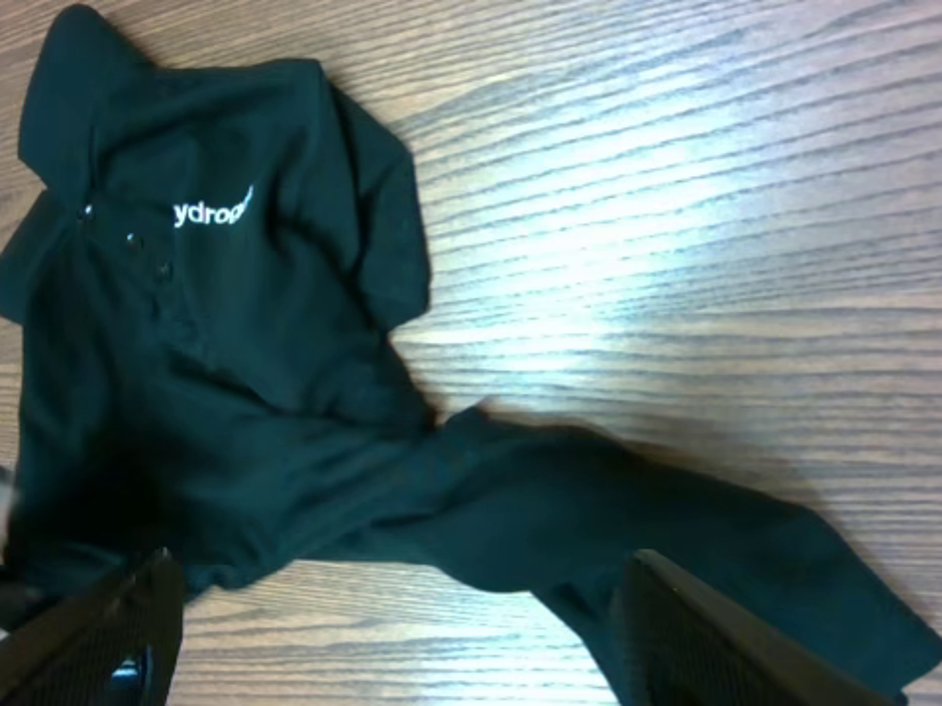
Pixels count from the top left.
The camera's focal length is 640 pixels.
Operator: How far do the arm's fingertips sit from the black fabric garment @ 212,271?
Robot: 10.8in
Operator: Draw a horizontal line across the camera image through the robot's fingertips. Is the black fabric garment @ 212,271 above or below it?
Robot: above
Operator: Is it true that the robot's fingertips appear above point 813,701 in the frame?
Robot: yes
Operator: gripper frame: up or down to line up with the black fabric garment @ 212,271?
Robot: down
